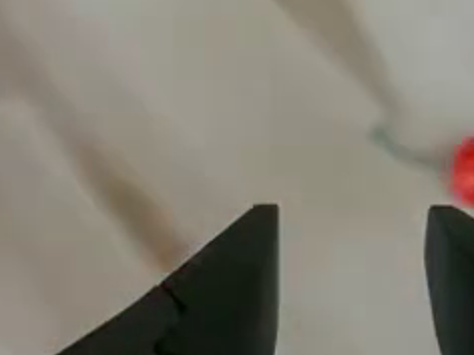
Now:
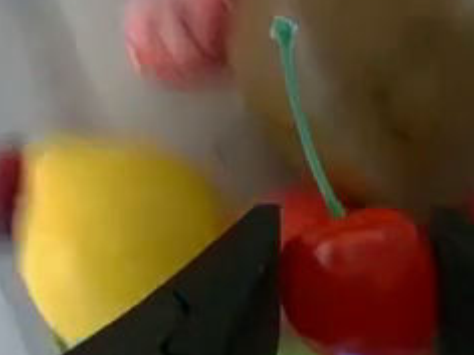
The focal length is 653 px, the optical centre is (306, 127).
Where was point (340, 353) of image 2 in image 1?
out of view
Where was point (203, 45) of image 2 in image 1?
out of view
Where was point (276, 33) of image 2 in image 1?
out of view
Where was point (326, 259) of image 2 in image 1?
out of view
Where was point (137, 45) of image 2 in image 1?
out of view
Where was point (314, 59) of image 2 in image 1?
out of view
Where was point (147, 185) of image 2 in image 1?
out of view
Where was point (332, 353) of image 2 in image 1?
out of view
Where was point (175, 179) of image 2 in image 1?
out of view
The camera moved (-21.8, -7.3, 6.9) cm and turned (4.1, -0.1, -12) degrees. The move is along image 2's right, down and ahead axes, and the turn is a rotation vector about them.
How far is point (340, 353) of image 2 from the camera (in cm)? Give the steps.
Same point in image 1: out of view, so can't triangulate
Depth: about 9.4 cm
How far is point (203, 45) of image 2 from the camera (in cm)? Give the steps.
Same point in image 1: out of view, so can't triangulate
Depth: about 13.9 cm
